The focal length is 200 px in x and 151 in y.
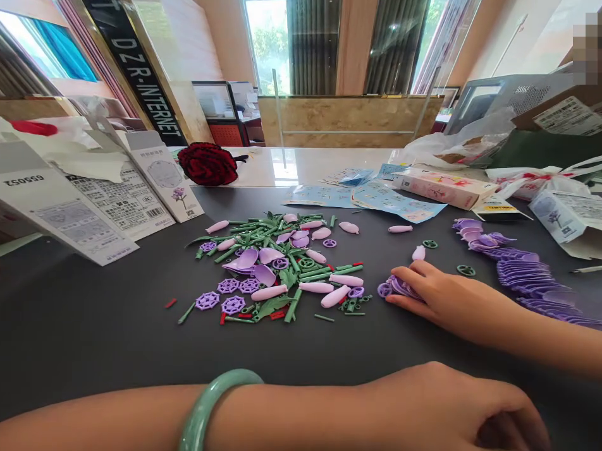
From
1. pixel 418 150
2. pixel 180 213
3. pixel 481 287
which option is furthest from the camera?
pixel 418 150

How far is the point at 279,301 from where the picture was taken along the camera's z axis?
0.248 metres

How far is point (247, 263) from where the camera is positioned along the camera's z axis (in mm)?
305

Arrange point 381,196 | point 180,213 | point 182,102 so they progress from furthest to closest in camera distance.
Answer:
1. point 182,102
2. point 381,196
3. point 180,213

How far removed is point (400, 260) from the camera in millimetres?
305

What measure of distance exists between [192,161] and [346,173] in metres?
0.460

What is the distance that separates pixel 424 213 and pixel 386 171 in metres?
0.295

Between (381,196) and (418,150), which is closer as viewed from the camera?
(381,196)

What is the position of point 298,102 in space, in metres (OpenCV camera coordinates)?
(-0.022, -1.658, 2.018)

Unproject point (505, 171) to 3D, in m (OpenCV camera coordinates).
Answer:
(0.573, -0.200, 0.519)

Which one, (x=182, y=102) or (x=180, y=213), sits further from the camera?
(x=182, y=102)

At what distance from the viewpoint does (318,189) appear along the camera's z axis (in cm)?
55.2

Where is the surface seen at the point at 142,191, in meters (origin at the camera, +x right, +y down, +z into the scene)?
(-0.272, -0.077, 0.361)

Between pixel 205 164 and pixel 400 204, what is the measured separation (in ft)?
1.686

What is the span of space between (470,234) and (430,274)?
0.210 meters

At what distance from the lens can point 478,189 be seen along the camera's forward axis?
40.5 cm

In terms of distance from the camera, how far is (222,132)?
3006 millimetres

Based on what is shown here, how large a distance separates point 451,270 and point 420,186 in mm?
312

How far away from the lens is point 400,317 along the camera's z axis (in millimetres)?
227

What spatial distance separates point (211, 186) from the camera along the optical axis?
0.602 m

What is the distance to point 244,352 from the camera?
21.6 centimetres

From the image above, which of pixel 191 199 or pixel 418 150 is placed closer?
pixel 191 199

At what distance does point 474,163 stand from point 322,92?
2.090 metres
